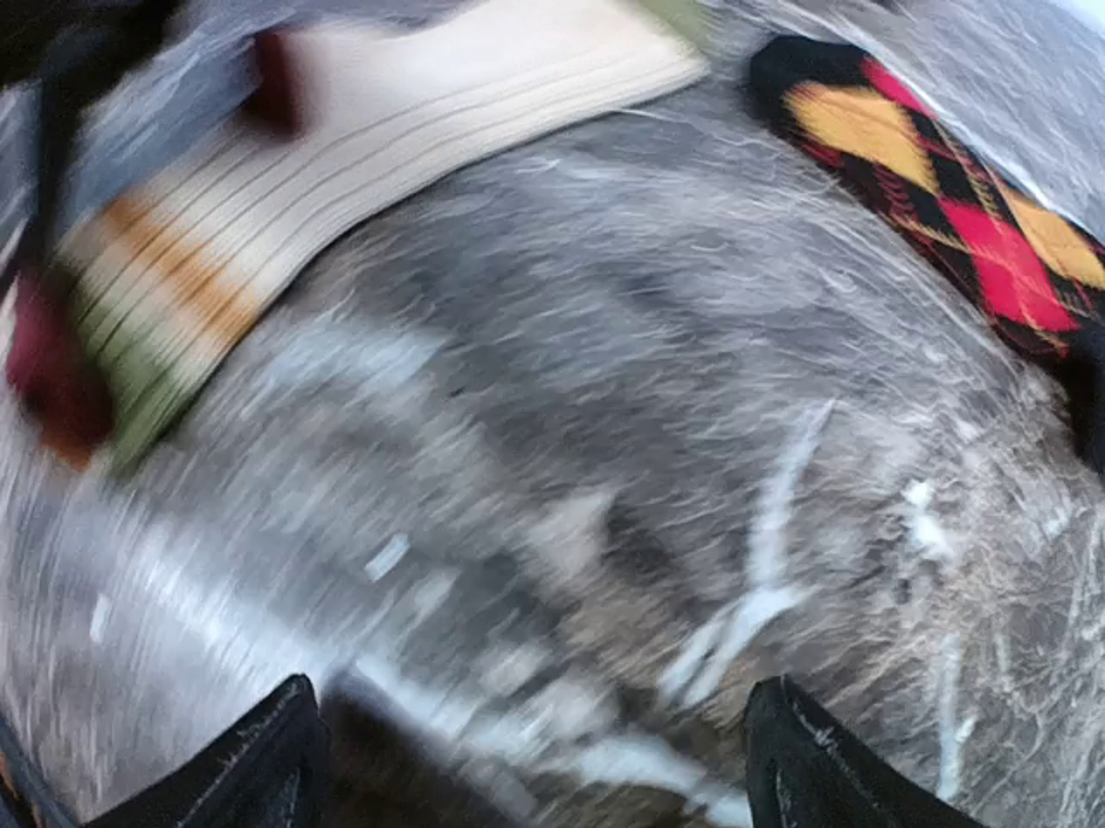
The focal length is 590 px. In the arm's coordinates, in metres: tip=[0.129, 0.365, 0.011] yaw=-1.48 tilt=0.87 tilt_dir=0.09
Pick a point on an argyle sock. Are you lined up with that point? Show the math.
Argyle sock: at (1029, 268)
Spot straight below the gripper: (539, 712)
Error right in the picture ≈ 0.147 m
Error up in the picture ≈ 0.102 m
Picture right, in the arm's axes = (cos(yaw), sin(yaw)) = (cos(-1.48), sin(-1.48)) = (0.091, -0.996)
Picture up, in the arm's axes = (-sin(yaw), cos(yaw)) = (0.996, 0.091)
Move = error right * picture right + error up * picture up = 0.147 * (0.091, -0.996) + 0.102 * (0.996, 0.091) = (0.115, -0.137) m
Target = tip + move = (0.129, 0.365) + (0.115, -0.137) = (0.244, 0.228) m
Distance to move = sqrt(0.115^2 + (-0.137)^2) = 0.179 m
Lined up (within 0.02 m)? 0.179 >= 0.02, so no
